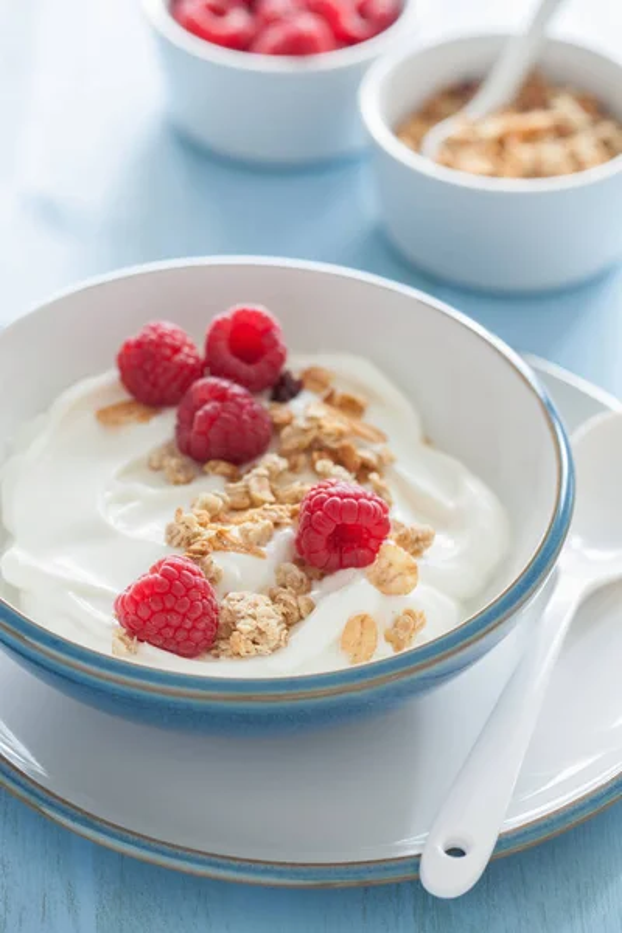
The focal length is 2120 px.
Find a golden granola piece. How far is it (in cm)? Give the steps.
Pixel: (249, 627)
Opposite edges: (218, 633), (283, 619)
Size in pixels = sqrt((283 - 218)^2 + (633 - 619)^2) = 66 px
True size ≈ 1.5 cm
Distance from the camera = focal length * true size / size in pixels = 2120 * 1.5 / 66 = 48.2 cm
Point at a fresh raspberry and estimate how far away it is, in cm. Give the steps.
Pixel: (171, 608)
Opposite edges: (129, 585), (215, 632)
Size in pixels = sqrt((215 - 129)^2 + (632 - 585)^2) = 98 px
True size ≈ 2.1 cm
Distance from the camera = focal length * true size / size in pixels = 2120 * 2.1 / 98 = 45.4 cm
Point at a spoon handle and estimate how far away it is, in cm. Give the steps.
Pixel: (496, 758)
Opposite edges: (437, 894), (574, 577)
Size in pixels = sqrt((574 - 437)^2 + (894 - 577)^2) = 345 px
True size ≈ 7.3 cm
Distance from the camera = focal length * true size / size in pixels = 2120 * 7.3 / 345 = 44.9 cm
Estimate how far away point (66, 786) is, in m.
0.45
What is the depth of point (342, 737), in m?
0.47
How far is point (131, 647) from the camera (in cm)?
45.7
